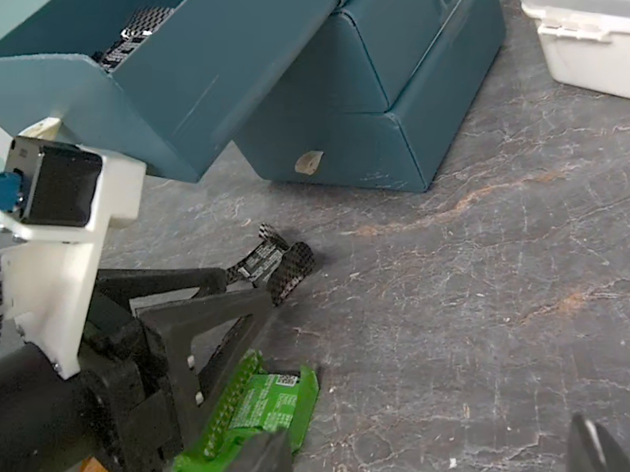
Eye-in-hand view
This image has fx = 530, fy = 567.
how far away is point (10, 117) from the camera in this shot
Roughly is fine.
0.32 metres
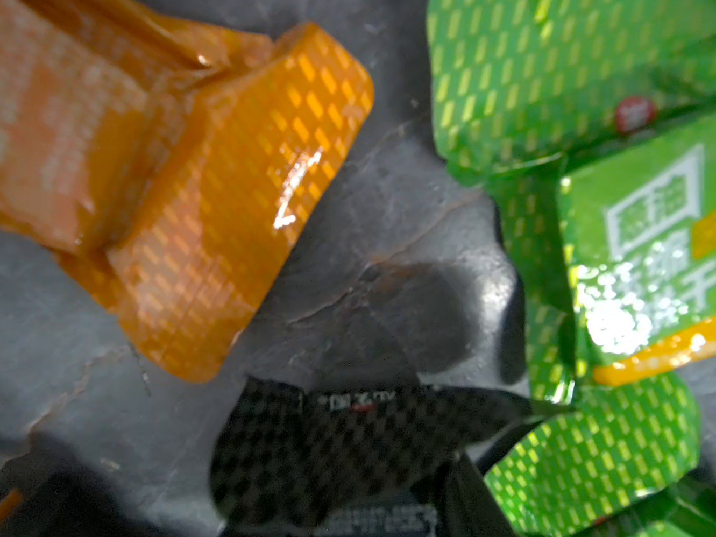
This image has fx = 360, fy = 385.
how far away is point (577, 401) from the camera in this shot
Roughly is fine.
0.08 metres
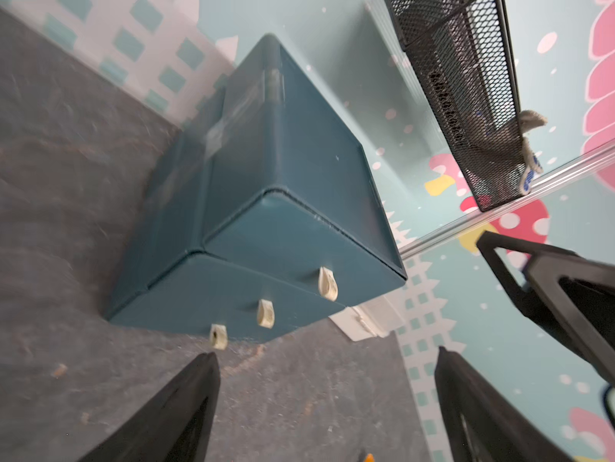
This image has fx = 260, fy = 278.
how far away is point (305, 238) from the camera in this shot
Roughly is fine.
0.18 metres
